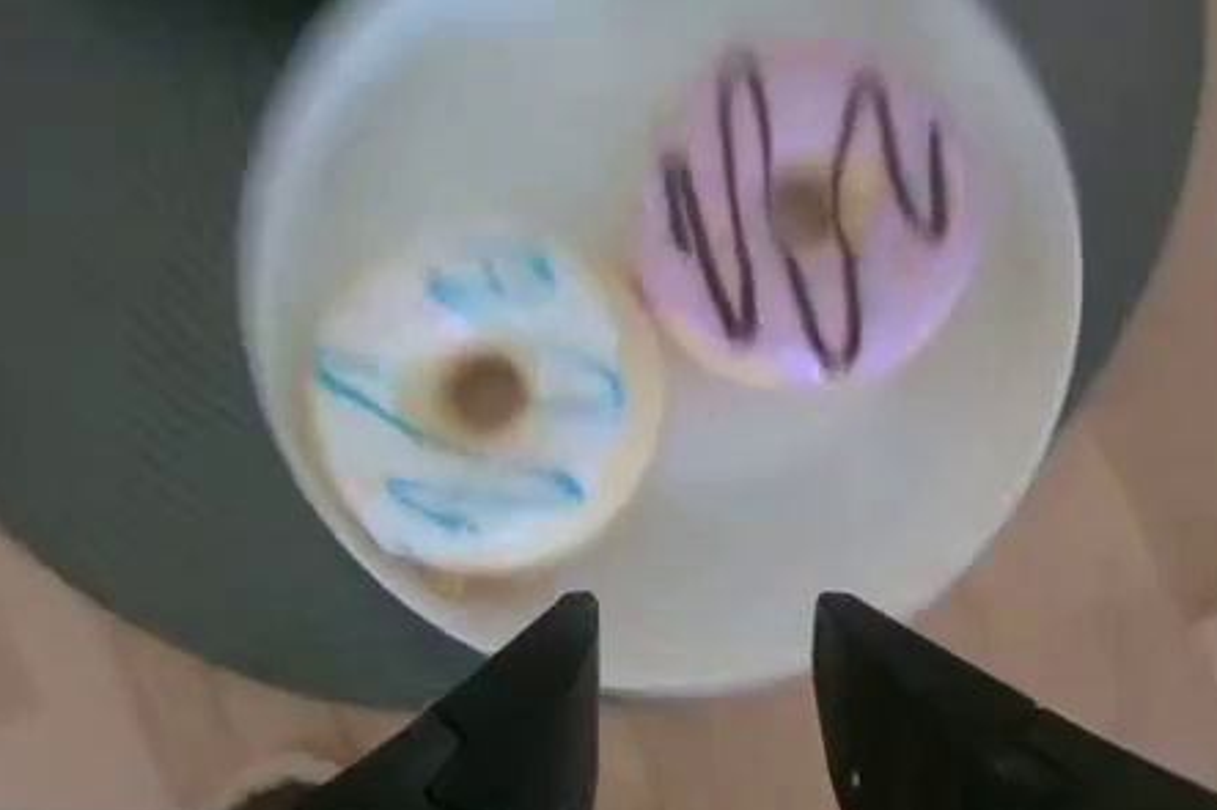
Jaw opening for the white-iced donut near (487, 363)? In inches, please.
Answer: 3.1
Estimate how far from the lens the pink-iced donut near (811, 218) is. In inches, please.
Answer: 8.1
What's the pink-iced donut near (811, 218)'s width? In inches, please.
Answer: 2.9
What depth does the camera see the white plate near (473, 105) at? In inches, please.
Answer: 8.9
